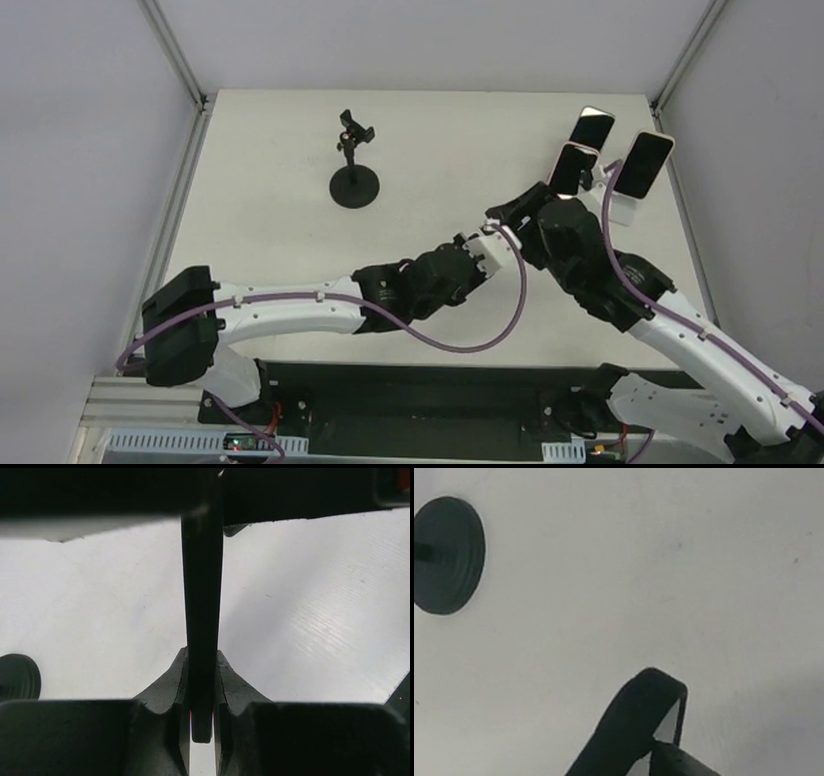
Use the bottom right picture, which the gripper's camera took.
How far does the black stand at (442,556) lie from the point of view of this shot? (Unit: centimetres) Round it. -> 51 centimetres
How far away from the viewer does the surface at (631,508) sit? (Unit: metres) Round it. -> 0.42 metres
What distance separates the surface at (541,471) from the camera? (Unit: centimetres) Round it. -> 47 centimetres
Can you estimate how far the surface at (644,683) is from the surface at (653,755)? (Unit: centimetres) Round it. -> 2 centimetres
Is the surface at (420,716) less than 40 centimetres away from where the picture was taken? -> No
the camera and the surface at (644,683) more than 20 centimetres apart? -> No
